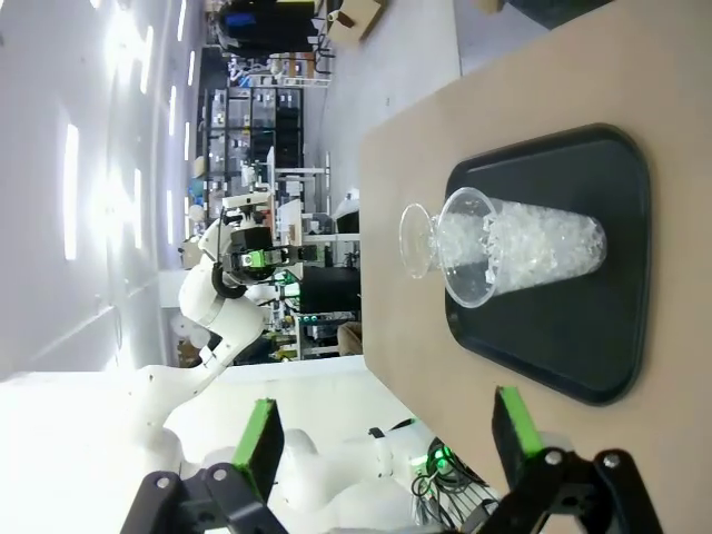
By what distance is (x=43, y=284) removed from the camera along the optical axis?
2.556m

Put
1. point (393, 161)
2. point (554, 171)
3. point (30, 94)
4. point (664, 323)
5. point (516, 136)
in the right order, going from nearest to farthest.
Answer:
1. point (664, 323)
2. point (554, 171)
3. point (516, 136)
4. point (393, 161)
5. point (30, 94)

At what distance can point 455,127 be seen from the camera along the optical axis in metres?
0.649

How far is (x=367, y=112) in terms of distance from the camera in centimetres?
363.8

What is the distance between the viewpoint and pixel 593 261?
32.1 centimetres

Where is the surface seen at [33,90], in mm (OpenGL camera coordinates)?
(-2350, 1416, -2125)

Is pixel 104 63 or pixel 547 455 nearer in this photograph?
pixel 547 455

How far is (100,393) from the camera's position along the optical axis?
42.32 inches

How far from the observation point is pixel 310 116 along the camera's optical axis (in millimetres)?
6176

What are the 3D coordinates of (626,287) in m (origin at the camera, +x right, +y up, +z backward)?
(0.261, -0.007, -0.318)

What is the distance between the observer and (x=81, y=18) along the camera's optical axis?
2465 mm

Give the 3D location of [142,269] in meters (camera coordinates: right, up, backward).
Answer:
(-2.445, 0.121, -4.424)

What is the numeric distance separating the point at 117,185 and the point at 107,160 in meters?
0.313

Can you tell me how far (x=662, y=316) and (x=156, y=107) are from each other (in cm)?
546.6

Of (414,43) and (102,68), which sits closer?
(414,43)

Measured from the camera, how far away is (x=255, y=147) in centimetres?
571.4

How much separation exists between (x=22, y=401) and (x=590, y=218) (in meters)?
1.498

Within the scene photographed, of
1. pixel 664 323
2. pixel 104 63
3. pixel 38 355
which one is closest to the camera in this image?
pixel 664 323

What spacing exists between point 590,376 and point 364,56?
13.002ft

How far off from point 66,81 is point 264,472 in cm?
378.3

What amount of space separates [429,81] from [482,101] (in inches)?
83.95

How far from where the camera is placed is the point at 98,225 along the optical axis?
11.085 feet

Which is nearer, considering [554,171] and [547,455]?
[547,455]
